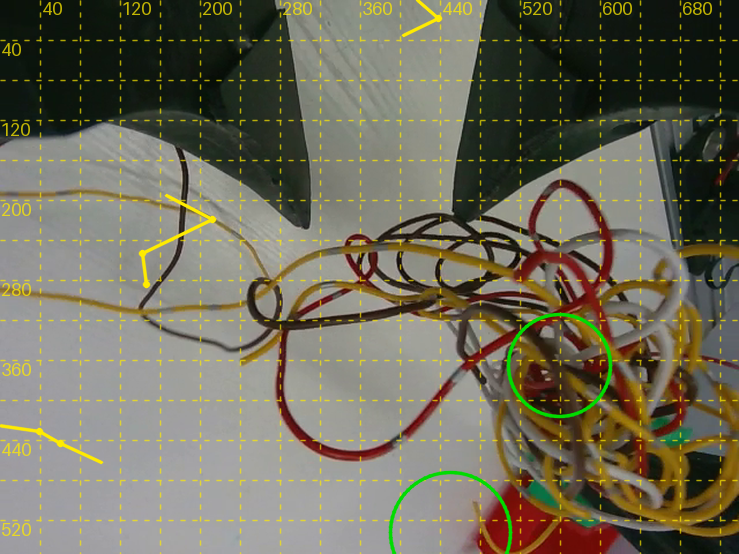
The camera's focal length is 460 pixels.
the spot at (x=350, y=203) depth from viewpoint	227 mm.
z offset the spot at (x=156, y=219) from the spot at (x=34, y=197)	25 mm.
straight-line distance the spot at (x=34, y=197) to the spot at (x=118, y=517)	175 mm.
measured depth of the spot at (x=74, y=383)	193 mm.
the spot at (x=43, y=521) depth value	214 mm.
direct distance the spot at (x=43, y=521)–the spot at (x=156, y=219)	159 mm.
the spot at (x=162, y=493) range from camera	245 mm.
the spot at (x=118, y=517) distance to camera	237 mm.
